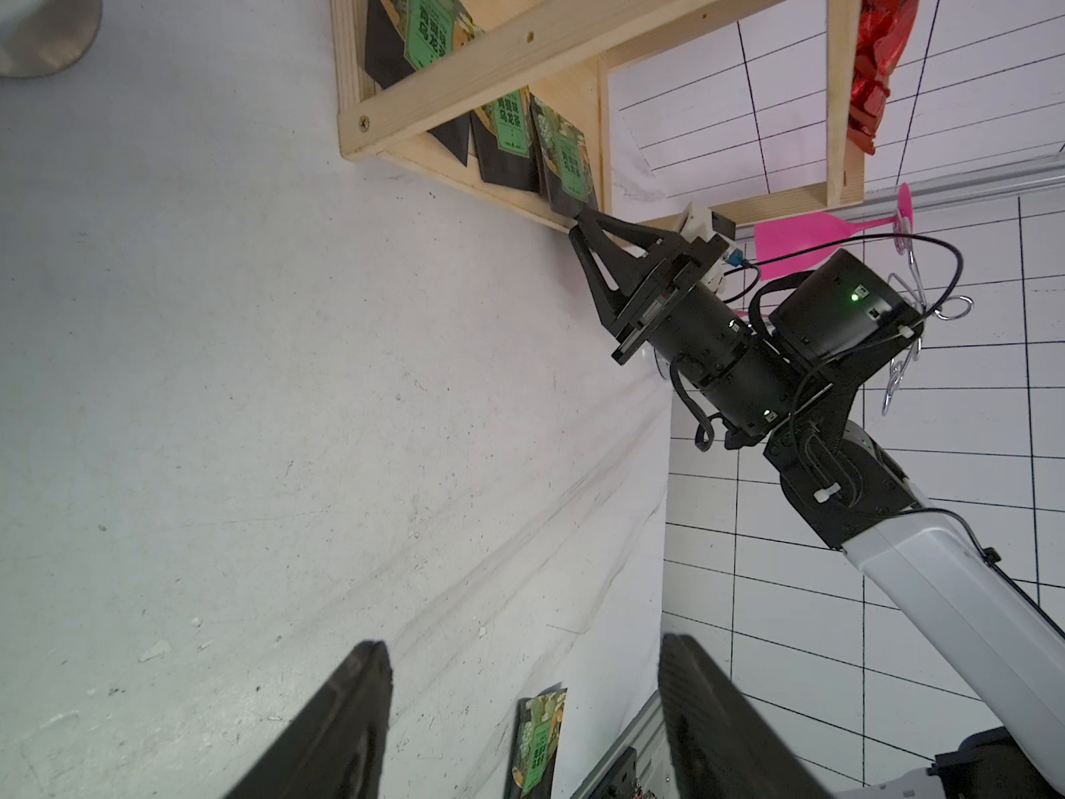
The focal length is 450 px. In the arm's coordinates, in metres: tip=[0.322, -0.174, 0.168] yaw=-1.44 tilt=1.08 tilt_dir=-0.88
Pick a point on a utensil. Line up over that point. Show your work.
Utensil: pixel (49, 40)
Spot straight below the gripper: (189, 544)
Offset right in the image ~ -0.042 m
Offset up in the image ~ 0.155 m
Image right, in the arm's axes = (cos(yaw), sin(yaw)) = (cos(-1.44), sin(-1.44)) = (0.130, -0.991)
Image up, in the arm's axes = (-sin(yaw), cos(yaw)) = (0.991, 0.130)
Move = offset right * image right + offset up * image up = -0.042 * (0.130, -0.991) + 0.155 * (0.991, 0.130) = (0.148, 0.062) m
New position = tip + move = (0.322, -0.174) + (0.148, 0.062) = (0.470, -0.112) m
Distance to move = sqrt(0.148**2 + 0.062**2) = 0.160 m
Lined up before moving (within 0.02 m)? 0.160 >= 0.02, so no
